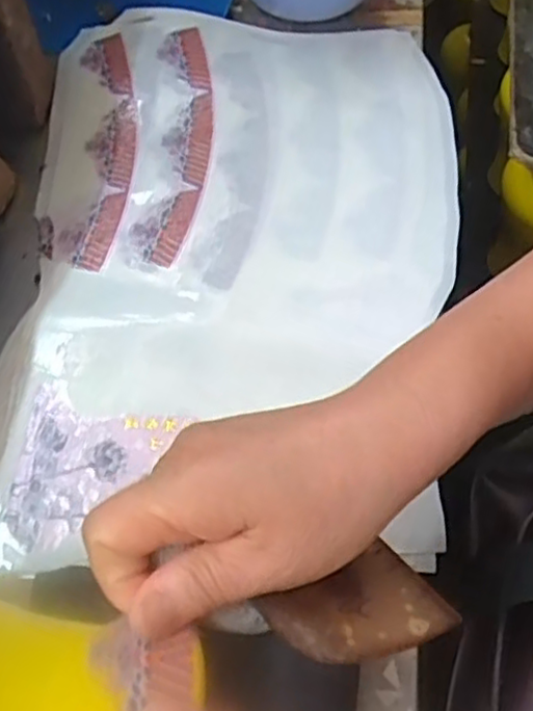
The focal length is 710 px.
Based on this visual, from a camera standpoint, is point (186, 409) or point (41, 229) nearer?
point (186, 409)

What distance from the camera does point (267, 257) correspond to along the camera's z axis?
17.52 inches

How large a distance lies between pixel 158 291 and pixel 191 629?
22.5 centimetres

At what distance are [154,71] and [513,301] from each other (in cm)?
34.1

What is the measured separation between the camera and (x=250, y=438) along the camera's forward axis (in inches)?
10.27

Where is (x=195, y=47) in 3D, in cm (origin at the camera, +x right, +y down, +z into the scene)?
(-5.2, -22.8, 51.8)

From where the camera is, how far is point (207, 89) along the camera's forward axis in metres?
0.505

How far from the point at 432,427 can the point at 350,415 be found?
31 mm

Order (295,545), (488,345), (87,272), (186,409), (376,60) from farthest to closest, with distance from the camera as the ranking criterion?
(376,60), (87,272), (186,409), (488,345), (295,545)

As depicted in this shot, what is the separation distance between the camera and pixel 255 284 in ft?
1.419

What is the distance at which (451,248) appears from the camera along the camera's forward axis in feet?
1.467

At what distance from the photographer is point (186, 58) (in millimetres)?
515

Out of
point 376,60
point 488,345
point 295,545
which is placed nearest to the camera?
point 295,545

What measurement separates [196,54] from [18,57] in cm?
12.8

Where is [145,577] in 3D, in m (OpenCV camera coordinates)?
(-0.041, 0.077, 0.259)

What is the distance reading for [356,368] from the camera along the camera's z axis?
40.2cm

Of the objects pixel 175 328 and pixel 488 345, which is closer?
pixel 488 345

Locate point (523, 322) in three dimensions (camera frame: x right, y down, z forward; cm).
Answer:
(10.8, -1.4, 29.1)

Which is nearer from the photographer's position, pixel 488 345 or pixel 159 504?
pixel 159 504

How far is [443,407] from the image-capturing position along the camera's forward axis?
0.263 meters

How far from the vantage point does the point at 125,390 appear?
16.05 inches

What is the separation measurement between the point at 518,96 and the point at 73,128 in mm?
383

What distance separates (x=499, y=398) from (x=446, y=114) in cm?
29.7
